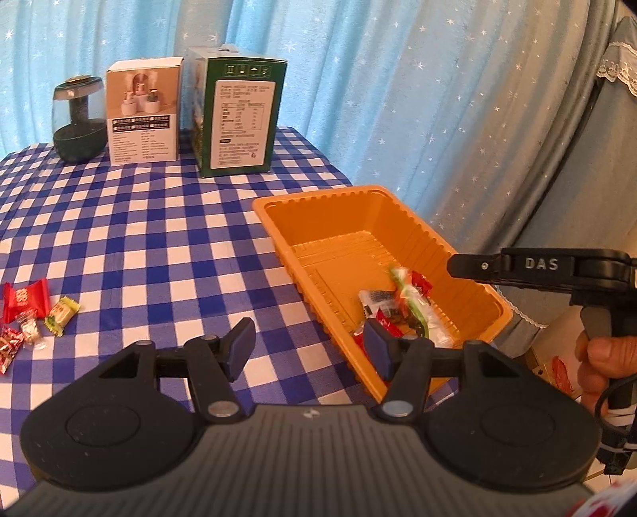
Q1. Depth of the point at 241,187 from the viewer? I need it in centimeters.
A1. Roughly 45.7 centimeters from the viewpoint.

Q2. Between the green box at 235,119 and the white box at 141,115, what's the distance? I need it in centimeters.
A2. Roughly 17.4 centimeters in a straight line.

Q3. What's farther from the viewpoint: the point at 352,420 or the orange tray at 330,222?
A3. The more distant is the orange tray at 330,222.

